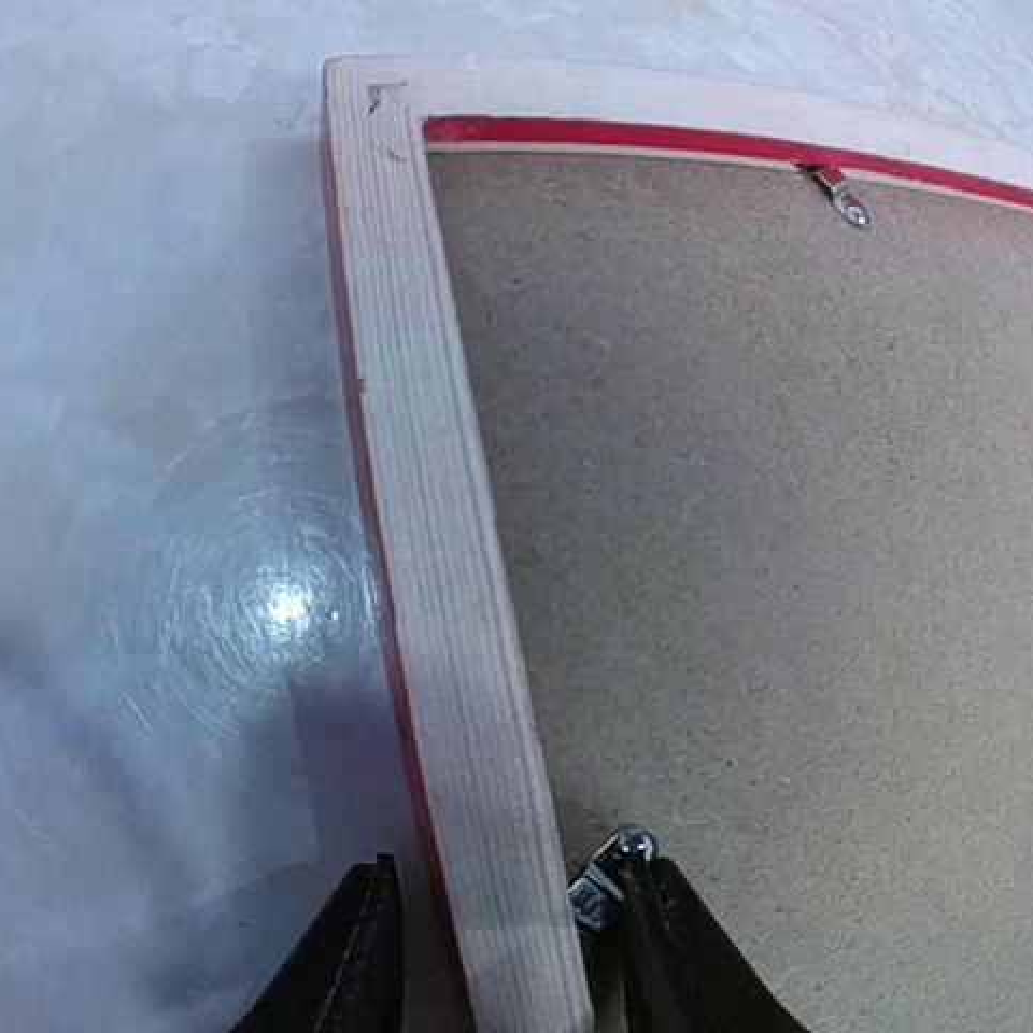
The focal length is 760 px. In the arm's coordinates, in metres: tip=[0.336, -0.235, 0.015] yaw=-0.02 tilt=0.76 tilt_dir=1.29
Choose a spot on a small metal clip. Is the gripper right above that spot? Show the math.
Small metal clip: pixel (829, 177)
Going straight down, the gripper lands at: (508, 894)
Gap right in the picture ~ 0.074 m
Gap up in the picture ~ 0.133 m
Picture right, in the arm's axes = (cos(yaw), sin(yaw)) = (cos(-0.02), sin(-0.02)) = (1.000, -0.020)
Picture up, in the arm's axes = (-sin(yaw), cos(yaw)) = (0.020, 1.000)
Move = gap right * picture right + gap up * picture up = 0.074 * (1.000, -0.020) + 0.133 * (0.020, 1.000) = (0.077, 0.132) m
Goal = tip + move = (0.336, -0.235) + (0.077, 0.132) = (0.413, -0.103) m
Length of the move = sqrt(0.077**2 + 0.132**2) = 0.153 m
Lined up (within 0.02 m)? 0.153 >= 0.02, so no
